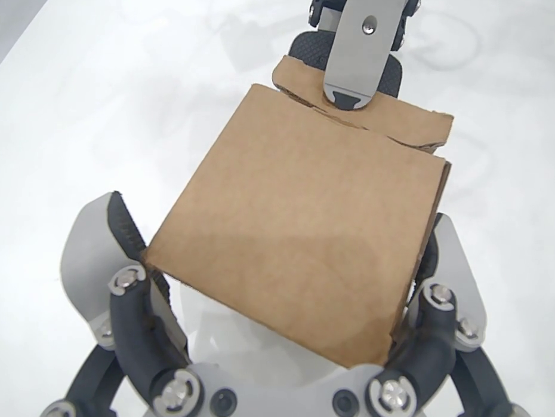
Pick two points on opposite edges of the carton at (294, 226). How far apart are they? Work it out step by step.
Physical span ~ 8.9 cm
Edge pixels: (260, 322), (338, 109)
Span in the image = sqrt((338 - 260)**2 + (322 - 109)**2) = 227 px
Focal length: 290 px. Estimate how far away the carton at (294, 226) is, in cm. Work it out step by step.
Depth = focal length * physical span / span in the image = 290 * 8.9 / 227 = 11.4 cm
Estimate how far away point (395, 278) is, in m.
0.094
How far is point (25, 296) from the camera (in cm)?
15.8
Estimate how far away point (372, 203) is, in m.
0.105
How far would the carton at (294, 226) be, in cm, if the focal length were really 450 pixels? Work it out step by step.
Depth = focal length * physical span / span in the image = 450 * 8.9 / 227 = 17.6 cm
